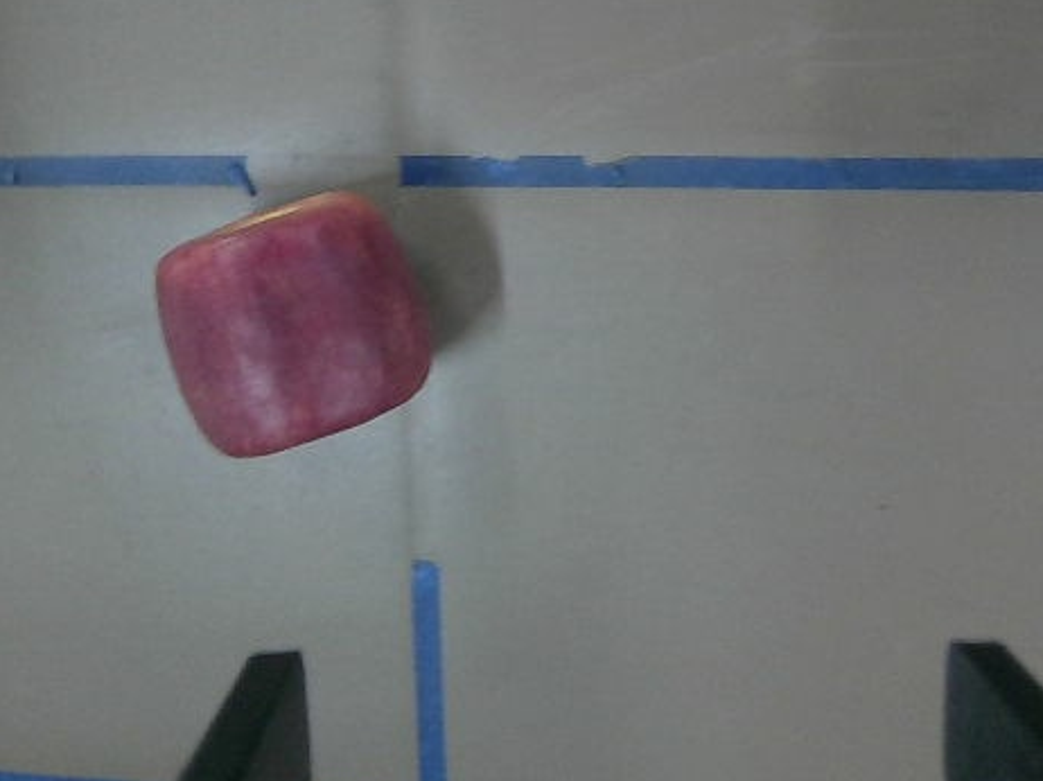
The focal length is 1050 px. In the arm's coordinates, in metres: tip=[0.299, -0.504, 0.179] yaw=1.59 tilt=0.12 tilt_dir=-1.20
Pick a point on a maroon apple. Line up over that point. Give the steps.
Maroon apple: pixel (294, 317)
Where the gripper would land: (646, 382)
Gap right in the image ≈ -0.092 m
Gap up in the image ≈ 0.034 m
Image right, in the arm's axes = (cos(yaw), sin(yaw)) = (cos(1.59), sin(1.59)) = (-0.019, 1.000)
Image up, in the arm's axes = (-sin(yaw), cos(yaw)) = (-1.000, -0.019)
Move = gap right × image right + gap up × image up = -0.092 × (-0.019, 1.000) + 0.034 × (-1.000, -0.019) = (-0.032, -0.093) m
New position = tip + move = (0.299, -0.504) + (-0.032, -0.093) = (0.267, -0.597) m
Distance to move = √((-0.032)² + (-0.093)²) = 0.098 m
Lined up to begin with (within 0.02 m)? 0.098 ≥ 0.02, so no
